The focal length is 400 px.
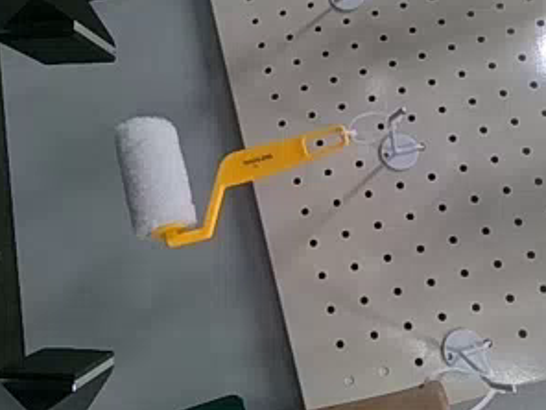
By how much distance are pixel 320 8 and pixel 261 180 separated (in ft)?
0.609

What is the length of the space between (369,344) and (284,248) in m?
0.107

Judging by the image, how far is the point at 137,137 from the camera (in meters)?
0.275

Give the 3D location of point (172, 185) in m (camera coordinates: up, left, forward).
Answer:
(0.013, 0.066, 0.271)

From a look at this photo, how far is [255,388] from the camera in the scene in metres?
0.358

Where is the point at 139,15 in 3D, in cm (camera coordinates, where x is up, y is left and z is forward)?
(21.4, 15.0, 46.5)

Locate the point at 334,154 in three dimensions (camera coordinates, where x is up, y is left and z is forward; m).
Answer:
(0.046, -0.057, 0.360)

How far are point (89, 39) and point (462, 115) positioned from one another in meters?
0.321

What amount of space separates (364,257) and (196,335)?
173mm

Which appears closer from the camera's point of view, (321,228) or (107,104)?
(321,228)

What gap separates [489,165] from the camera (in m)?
0.334

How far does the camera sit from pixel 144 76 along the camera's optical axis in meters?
0.446

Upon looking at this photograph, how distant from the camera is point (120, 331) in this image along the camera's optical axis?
0.392 meters

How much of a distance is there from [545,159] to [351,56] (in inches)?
7.80

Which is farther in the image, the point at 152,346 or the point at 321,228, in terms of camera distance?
the point at 152,346

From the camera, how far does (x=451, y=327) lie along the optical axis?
0.311 metres

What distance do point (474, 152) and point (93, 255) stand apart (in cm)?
37.7

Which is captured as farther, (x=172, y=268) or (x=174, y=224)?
(x=172, y=268)

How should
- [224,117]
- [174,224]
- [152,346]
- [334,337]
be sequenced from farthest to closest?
[224,117], [152,346], [334,337], [174,224]

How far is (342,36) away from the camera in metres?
0.384

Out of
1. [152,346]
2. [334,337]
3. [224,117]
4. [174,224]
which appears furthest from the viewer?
[224,117]

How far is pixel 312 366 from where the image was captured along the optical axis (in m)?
0.323

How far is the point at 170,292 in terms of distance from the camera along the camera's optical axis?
39.1cm
